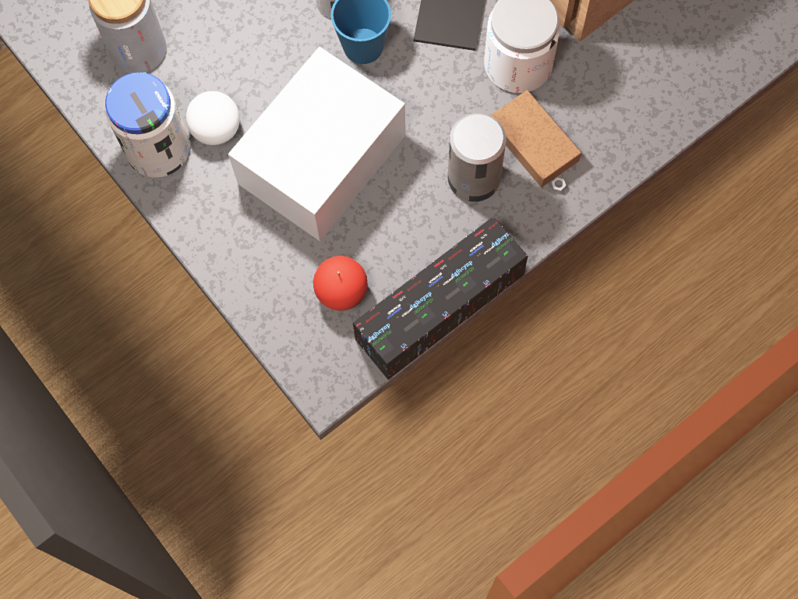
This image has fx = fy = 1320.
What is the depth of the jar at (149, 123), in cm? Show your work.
Actual size ≈ 7.8 cm
Edges: (118, 139), (177, 109)
Size in the image = √((177 - 118)² + (139 - 109)²) = 66 px
Distance = focal length × actual size / size in the image = 1320 × 7.8 / 66 = 156.0 cm
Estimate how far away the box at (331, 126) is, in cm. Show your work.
Actual size ≈ 19.5 cm
Edges: (268, 204), (369, 80)
Size in the image = √((369 - 268)² + (204 - 80)²) = 160 px
Distance = focal length × actual size / size in the image = 1320 × 19.5 / 160 = 160.9 cm
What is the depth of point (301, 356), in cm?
159.2
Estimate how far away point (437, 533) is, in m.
2.17
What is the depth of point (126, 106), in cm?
154.6
